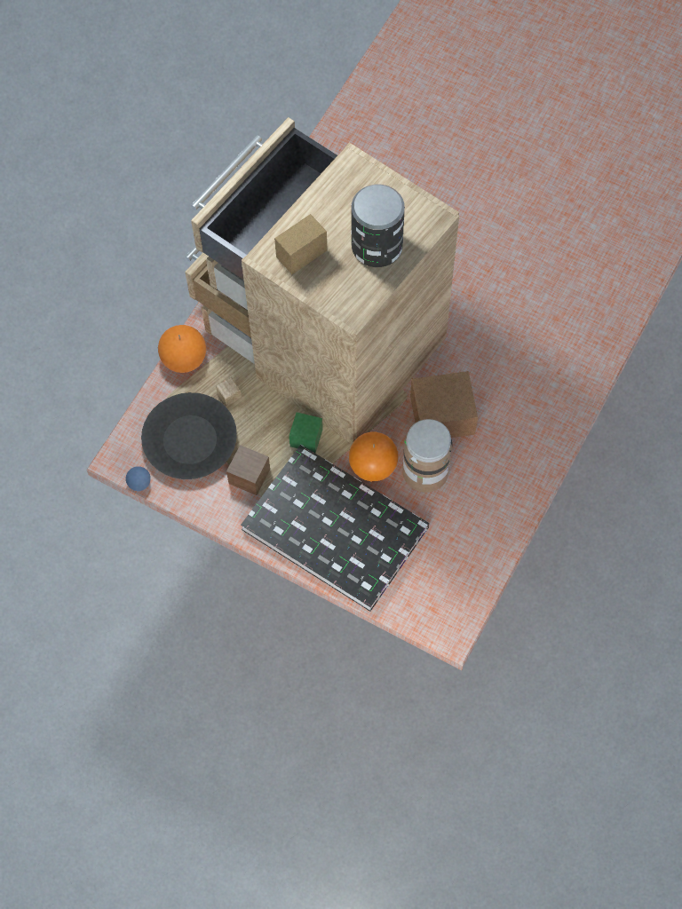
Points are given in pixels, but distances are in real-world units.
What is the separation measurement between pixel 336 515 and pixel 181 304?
108.8 cm

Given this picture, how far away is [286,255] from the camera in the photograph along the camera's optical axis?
2.240m

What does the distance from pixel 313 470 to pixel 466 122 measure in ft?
2.417

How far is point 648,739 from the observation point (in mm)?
3053

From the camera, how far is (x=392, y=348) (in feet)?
7.965

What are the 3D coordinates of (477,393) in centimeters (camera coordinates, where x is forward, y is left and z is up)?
(261.6, -22.5, 10.0)

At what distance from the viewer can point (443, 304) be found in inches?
99.23

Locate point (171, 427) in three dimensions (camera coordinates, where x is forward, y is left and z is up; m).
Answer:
(2.590, 0.276, 0.044)

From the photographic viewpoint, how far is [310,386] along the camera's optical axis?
2498 mm

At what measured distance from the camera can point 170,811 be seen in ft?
9.857

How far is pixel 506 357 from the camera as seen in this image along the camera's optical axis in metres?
2.642

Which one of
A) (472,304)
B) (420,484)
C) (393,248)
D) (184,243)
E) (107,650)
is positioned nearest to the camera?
(393,248)

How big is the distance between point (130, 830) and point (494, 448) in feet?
3.450

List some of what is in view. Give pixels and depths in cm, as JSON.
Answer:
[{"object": "box", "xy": [301, 244], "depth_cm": 223.2}, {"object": "can", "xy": [377, 225], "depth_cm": 217.8}]

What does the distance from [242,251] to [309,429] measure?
0.320 metres

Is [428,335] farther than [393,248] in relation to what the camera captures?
Yes

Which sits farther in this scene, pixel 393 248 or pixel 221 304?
pixel 221 304

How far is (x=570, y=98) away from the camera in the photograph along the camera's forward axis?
2.852 metres
